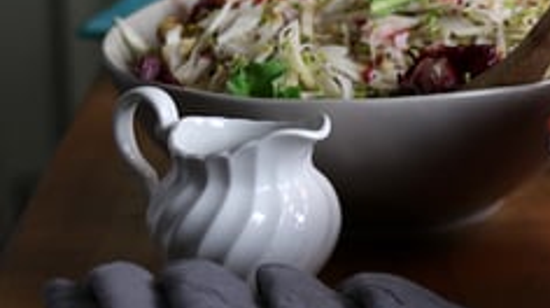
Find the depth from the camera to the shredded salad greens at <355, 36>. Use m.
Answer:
1.823
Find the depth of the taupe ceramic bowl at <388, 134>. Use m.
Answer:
1.747
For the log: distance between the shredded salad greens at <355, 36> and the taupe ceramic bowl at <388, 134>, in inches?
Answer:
3.6
